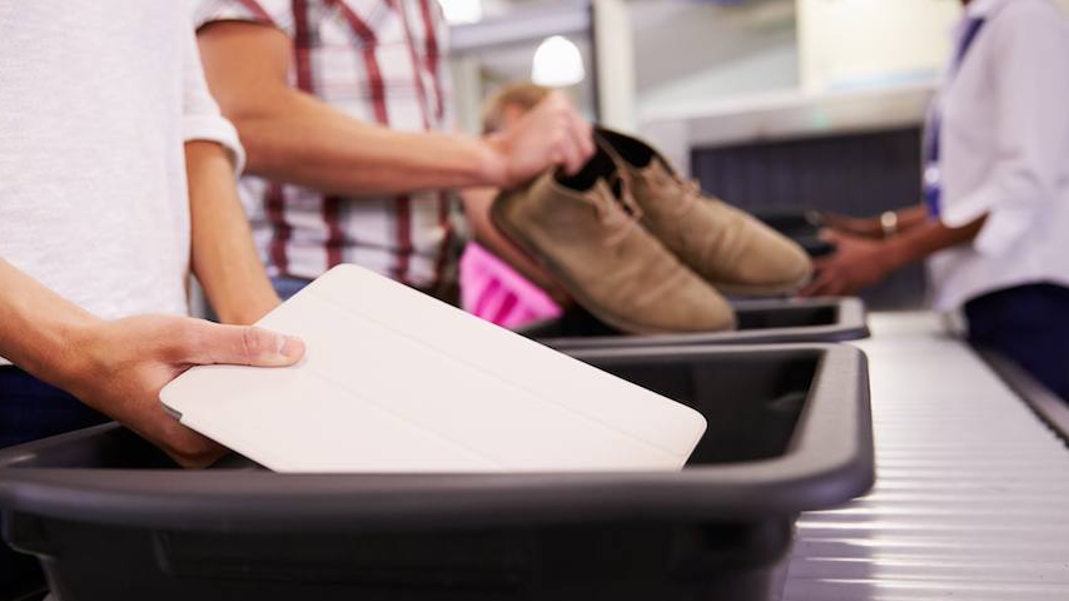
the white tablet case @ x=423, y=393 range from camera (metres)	0.622
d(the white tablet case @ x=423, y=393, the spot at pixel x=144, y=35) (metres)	0.336
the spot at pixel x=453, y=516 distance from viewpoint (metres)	0.505
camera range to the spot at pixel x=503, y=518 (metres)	0.502
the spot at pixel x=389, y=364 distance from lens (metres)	0.638
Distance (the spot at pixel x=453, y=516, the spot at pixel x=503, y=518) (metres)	0.019
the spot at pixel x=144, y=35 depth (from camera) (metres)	0.820
